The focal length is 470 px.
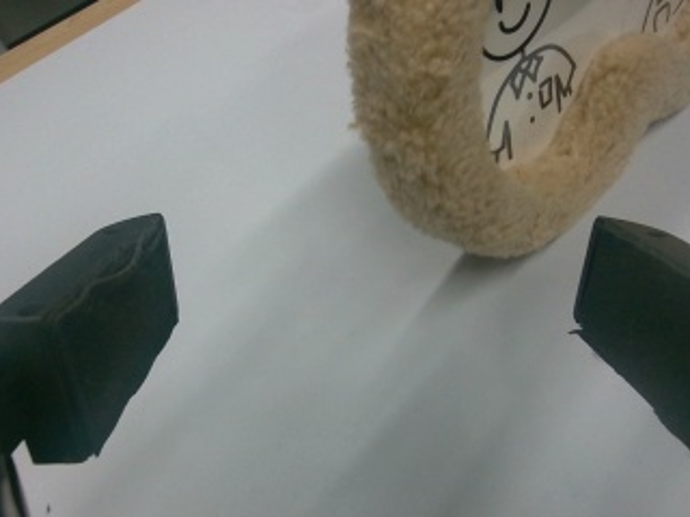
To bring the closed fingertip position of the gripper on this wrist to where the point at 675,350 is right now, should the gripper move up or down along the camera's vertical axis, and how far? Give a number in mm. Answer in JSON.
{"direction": "down", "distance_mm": 19}

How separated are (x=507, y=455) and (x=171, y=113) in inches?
9.31

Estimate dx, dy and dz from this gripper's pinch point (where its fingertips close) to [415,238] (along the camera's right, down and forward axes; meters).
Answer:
(0.022, -0.003, 0.073)

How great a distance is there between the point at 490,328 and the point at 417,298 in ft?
0.087

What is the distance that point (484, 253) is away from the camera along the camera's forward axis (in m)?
0.148

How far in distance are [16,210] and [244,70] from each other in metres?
0.143

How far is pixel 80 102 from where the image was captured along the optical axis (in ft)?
0.934

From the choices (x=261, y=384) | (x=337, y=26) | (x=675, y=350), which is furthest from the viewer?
(x=337, y=26)

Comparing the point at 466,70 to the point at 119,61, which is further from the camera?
the point at 119,61

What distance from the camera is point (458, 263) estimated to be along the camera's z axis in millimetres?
170

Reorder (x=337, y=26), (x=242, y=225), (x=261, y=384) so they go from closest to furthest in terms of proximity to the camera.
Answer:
1. (x=261, y=384)
2. (x=242, y=225)
3. (x=337, y=26)

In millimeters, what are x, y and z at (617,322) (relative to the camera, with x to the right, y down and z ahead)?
(50, 12, 85)

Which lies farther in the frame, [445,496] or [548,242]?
[548,242]

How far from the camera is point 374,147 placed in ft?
0.401

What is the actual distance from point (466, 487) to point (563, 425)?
33mm

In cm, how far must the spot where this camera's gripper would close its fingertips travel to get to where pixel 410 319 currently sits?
6.1

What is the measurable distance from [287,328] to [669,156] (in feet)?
0.536

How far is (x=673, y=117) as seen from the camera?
0.196 meters

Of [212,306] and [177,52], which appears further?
[177,52]

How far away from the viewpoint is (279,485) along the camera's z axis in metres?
0.135

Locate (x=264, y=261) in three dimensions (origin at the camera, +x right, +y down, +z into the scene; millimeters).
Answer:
(-32, 1, 186)

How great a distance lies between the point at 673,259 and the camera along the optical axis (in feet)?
0.244

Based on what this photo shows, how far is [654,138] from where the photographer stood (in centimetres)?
19.0

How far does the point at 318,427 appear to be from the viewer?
14.4cm

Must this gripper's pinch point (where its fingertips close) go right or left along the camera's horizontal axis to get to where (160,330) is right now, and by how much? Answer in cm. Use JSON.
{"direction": "left", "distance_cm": 3.9}

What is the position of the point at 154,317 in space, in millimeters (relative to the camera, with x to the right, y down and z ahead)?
(-34, 11, 83)
